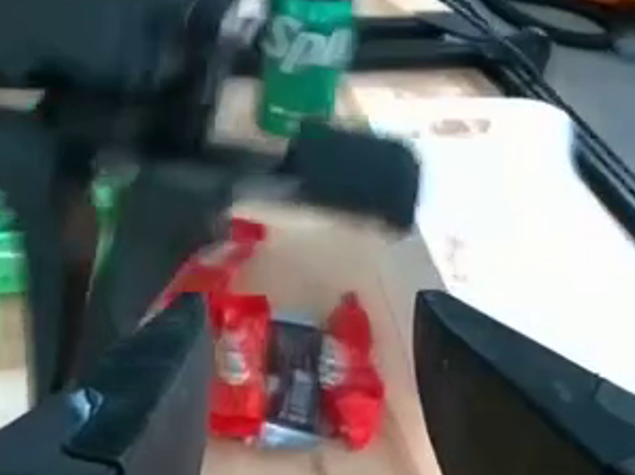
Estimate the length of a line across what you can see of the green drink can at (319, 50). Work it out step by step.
Physical size ≈ 6.4 cm
Endpoints: (264, 46), (353, 53)
Size in the image = √((353 − 264)² + (53 − 46)²) = 89 px
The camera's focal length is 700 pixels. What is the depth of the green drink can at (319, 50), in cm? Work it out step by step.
Distance from the camera = focal length × physical size ÷ size in the image = 700 × 6.4 ÷ 89 = 50.3 cm
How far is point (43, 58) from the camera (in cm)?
16.1
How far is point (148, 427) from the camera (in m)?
0.065
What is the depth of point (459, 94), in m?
0.620
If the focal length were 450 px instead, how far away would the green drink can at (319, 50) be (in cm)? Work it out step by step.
Distance from the camera = focal length × physical size ÷ size in the image = 450 × 6.4 ÷ 89 = 32.4 cm
